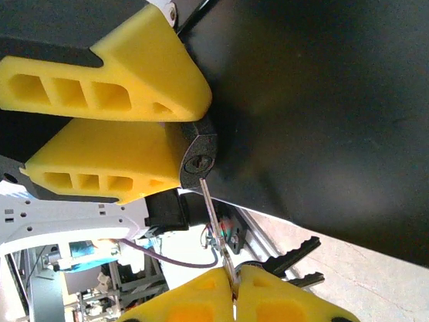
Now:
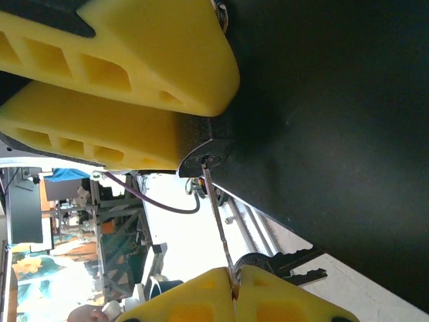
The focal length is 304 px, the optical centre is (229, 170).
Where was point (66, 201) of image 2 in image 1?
[88, 291]
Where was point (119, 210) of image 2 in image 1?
[141, 290]
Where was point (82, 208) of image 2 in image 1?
[104, 296]
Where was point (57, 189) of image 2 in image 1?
[77, 279]
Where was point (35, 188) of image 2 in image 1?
[55, 277]
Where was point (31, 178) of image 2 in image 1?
[51, 267]
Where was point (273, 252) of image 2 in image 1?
hidden
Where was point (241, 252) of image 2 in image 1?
hidden
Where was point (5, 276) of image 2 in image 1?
out of view
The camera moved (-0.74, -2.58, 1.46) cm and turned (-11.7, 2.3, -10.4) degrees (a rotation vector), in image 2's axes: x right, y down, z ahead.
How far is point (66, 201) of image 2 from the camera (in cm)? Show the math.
Match in image 1: (88, 291)
Lens distortion: small
Corrected for the turn = (88, 291) rotated by (11.7, -2.3, 10.4) degrees = (67, 199)
Shift in y = 199 - 201 = -2 px, too small to triangulate
Depth ~ 361.8 cm
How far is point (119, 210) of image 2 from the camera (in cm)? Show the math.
Match in image 1: (141, 290)
Lens distortion: small
Corrected for the turn = (141, 290) rotated by (11.7, -2.3, 10.4) degrees = (118, 206)
Shift in y = 206 - 210 = -4 px, too small to triangulate
Depth ~ 363.6 cm
